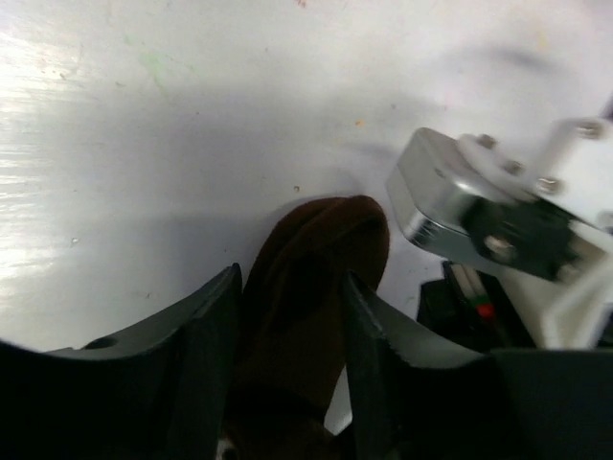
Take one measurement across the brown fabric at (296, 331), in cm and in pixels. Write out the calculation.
Actual size ≈ 11.3 cm
Opposite edges: (262, 440), (340, 198)
Size in pixels = sqrt((340 - 262)^2 + (440 - 198)^2) = 254 px
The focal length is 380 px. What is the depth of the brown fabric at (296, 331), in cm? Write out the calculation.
Distance = focal length * actual size / size in pixels = 380 * 11.3 / 254 = 16.9 cm
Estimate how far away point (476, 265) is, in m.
0.107
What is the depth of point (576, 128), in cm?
8.4
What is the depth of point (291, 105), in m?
0.158
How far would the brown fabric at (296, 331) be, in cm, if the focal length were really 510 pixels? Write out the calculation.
Distance = focal length * actual size / size in pixels = 510 * 11.3 / 254 = 22.7 cm
